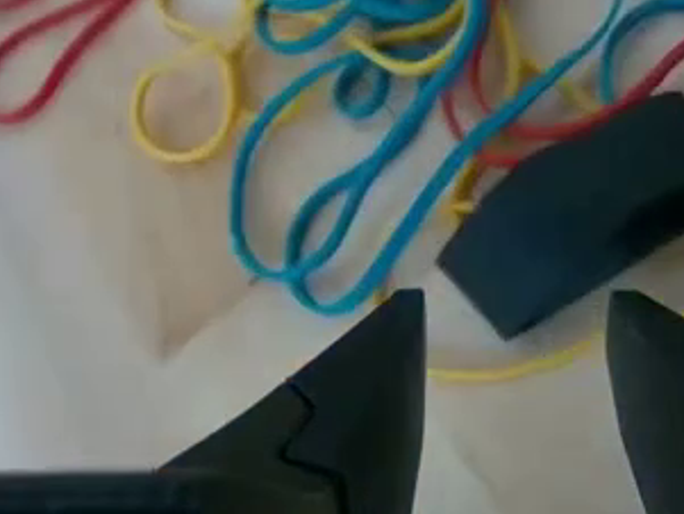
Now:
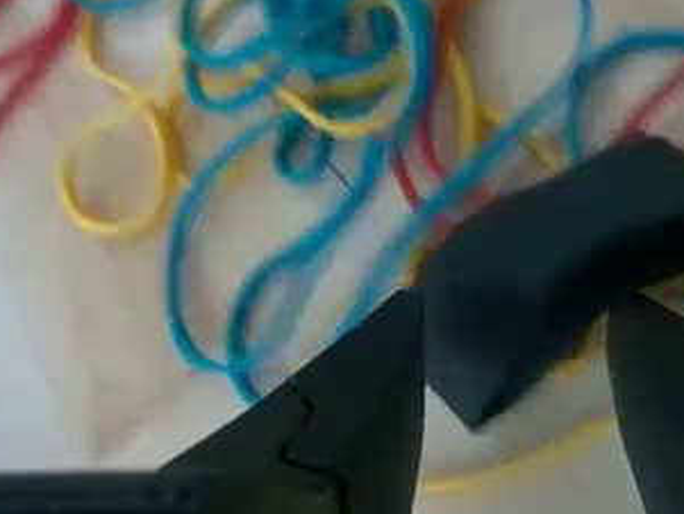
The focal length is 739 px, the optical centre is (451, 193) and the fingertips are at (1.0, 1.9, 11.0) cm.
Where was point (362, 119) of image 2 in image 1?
[420, 59]
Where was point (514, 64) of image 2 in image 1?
[554, 20]
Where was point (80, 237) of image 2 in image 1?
[149, 163]
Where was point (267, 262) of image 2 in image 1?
[324, 189]
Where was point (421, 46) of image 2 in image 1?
out of view
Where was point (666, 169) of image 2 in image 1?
out of view
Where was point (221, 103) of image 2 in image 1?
[287, 46]
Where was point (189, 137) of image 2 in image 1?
[253, 76]
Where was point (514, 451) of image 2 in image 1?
[552, 348]
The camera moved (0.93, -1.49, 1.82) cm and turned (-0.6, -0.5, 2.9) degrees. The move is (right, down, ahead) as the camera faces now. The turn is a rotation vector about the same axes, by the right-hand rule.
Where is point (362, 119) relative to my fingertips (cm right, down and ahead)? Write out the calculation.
Same point in image 1: (420, 59)
Lens distortion: small
Without the rotation = (420, 59) rotated by (0.6, 0.5, -2.9) degrees = (419, 53)
Parallax in y = 53 - 119 = -66 px
Pixels from centre = 53 - 193 = -140 px
Depth = (focal length * move down - pixels from centre * move ahead) / parallax = (739 * (-1.49) - (-140) * 1.82) / (-66) = (-1101.11 - (-254.8)) / (-66) = -846.31 / (-66) = 12.8 cm
Right of the camera = (x - centre x) * depth / focal length = (362 - 451) * 12.8 / 739 = -1.5 cm
Down from the camera = (y - centre y) * depth / focal length = (119 - 193) * 12.8 / 739 = -1.3 cm
Offset = (right, down, depth) - fingertips = (-1.5, -1.3, 12.8) - (1.0, 1.9, 11.0) = (-2.5, -3.2, 1.8) cm
Is that point where the fingertips would close? no
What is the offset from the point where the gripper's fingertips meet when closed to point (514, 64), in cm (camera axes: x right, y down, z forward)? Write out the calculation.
Same point in image 1: (554, 20)
Lens distortion: small
Without the rotation = (554, 20) rotated by (0.6, 0.5, -2.9) degrees = (552, 6)
Parallax in y = 6 - 64 = -58 px
Pixels from centre = 6 - 193 = -187 px
Depth = (focal length * move down - pixels from centre * move ahead) / parallax = (739 * (-1.49) - (-187) * 1.82) / (-58) = (-1101.11 - (-340.34)) / (-58) = -760.77 / (-58) = 13.1 cm
Right of the camera = (x - centre x) * depth / focal length = (514 - 451) * 13.1 / 739 = 1.1 cm
Down from the camera = (y - centre y) * depth / focal length = (64 - 193) * 13.1 / 739 = -2.3 cm
Offset = (right, down, depth) - fingertips = (1.1, -2.3, 13.1) - (1.0, 1.9, 11.0) = (0.1, -4.2, 2.1) cm
Is that point where the fingertips would close? no
